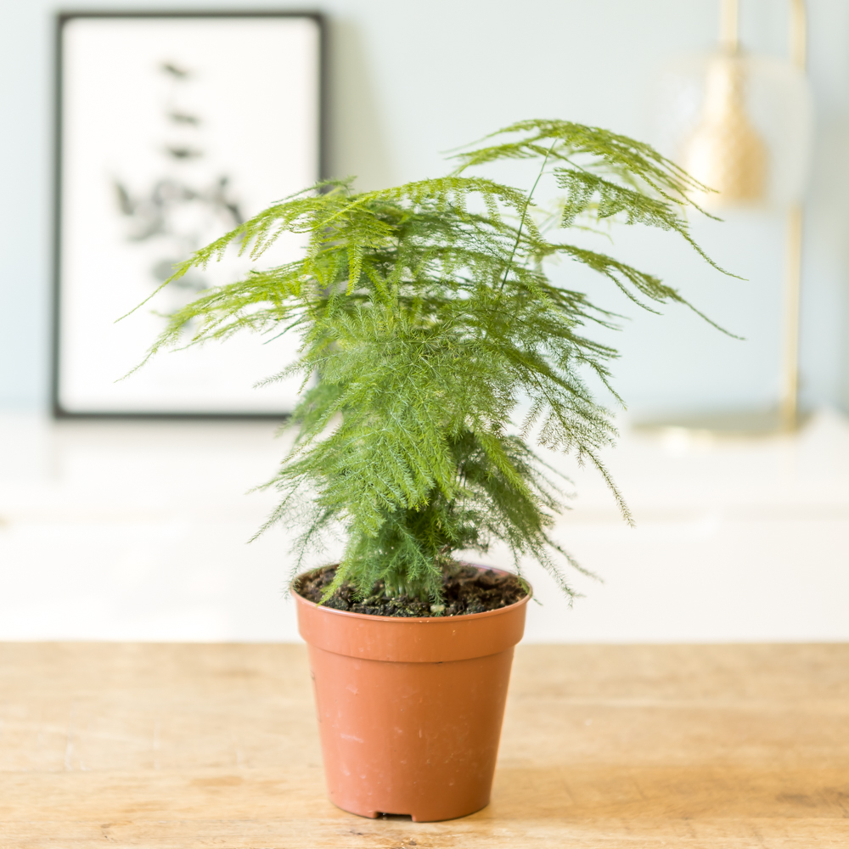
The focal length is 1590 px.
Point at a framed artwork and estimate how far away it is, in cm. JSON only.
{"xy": [175, 196], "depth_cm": 166.6}
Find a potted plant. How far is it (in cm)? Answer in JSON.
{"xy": [435, 431], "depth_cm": 77.2}
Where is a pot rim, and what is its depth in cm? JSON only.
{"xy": [414, 618], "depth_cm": 79.3}
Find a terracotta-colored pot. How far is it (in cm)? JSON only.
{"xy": [409, 707], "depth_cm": 80.5}
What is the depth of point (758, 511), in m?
1.381
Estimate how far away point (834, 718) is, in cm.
93.8
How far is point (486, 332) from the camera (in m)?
0.794
